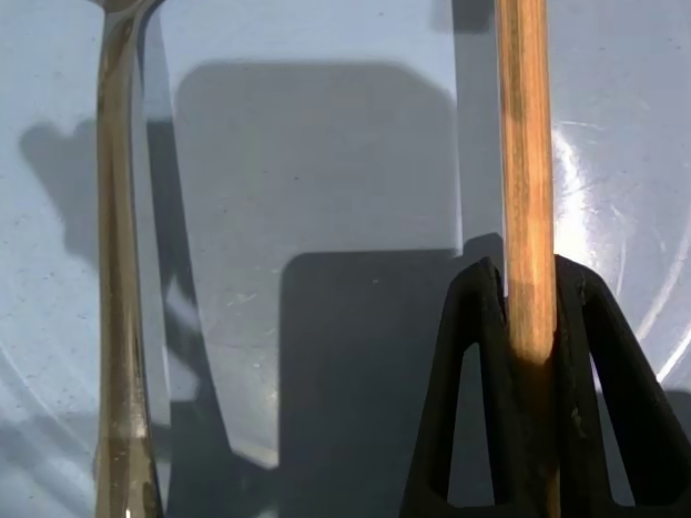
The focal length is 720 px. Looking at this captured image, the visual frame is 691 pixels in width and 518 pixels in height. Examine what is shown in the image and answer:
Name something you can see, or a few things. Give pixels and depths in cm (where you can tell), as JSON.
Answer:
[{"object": "silver spoon", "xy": [118, 280], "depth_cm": 14.8}, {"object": "wooden chopstick", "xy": [524, 122]}]

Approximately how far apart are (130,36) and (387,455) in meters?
0.096

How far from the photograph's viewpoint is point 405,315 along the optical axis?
0.145 metres

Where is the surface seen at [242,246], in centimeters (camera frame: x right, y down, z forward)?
(-2.0, -0.2, 15.1)

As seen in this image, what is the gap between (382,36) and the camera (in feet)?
0.480

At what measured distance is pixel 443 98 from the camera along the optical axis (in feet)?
0.474

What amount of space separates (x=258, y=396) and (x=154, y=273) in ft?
0.106

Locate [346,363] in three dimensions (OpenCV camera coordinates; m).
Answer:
(0.000, 0.021, 0.147)

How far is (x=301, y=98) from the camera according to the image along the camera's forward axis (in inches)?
5.88

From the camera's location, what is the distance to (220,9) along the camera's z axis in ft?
0.499

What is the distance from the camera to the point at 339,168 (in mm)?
148

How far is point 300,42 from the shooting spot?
14.9cm

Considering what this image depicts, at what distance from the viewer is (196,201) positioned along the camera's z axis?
0.502 feet

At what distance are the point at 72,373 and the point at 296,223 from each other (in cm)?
5.3
